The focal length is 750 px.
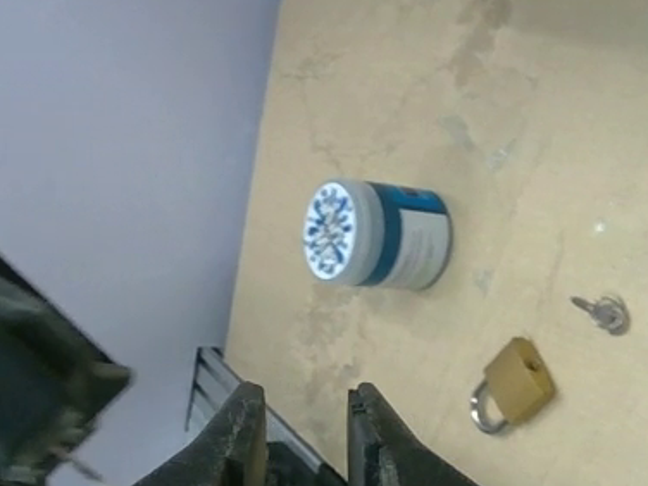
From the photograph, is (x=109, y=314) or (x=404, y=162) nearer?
(x=404, y=162)

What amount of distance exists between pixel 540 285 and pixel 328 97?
10.79 inches

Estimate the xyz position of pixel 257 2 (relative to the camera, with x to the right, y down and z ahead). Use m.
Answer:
(-0.062, -0.220, 0.716)

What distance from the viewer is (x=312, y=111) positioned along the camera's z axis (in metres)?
0.629

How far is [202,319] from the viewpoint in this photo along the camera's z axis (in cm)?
76.8

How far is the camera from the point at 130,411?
0.765 meters

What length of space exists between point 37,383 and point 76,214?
59.5 centimetres

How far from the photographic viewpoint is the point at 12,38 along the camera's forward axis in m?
0.630

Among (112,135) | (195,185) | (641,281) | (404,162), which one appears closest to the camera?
(641,281)

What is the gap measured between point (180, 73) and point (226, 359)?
0.277 m

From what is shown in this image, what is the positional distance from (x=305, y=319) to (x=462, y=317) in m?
0.194

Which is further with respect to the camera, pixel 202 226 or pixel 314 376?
pixel 202 226

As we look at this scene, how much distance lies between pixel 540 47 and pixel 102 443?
0.579 meters

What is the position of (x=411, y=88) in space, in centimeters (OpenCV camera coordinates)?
(5.8, -10.1, 51.3)

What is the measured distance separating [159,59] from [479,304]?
15.74 inches

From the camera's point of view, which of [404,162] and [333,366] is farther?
[333,366]

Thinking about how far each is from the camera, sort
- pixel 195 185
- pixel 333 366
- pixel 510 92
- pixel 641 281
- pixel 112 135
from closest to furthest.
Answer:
pixel 641 281 < pixel 510 92 < pixel 333 366 < pixel 112 135 < pixel 195 185

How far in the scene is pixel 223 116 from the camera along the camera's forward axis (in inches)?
28.61

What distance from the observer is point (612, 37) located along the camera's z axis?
14.76 inches

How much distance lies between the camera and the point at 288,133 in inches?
26.12

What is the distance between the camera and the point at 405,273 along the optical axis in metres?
0.456

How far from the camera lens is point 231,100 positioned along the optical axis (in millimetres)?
727

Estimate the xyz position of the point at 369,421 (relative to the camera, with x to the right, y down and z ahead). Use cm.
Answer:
(0.7, 2.8, 11.6)
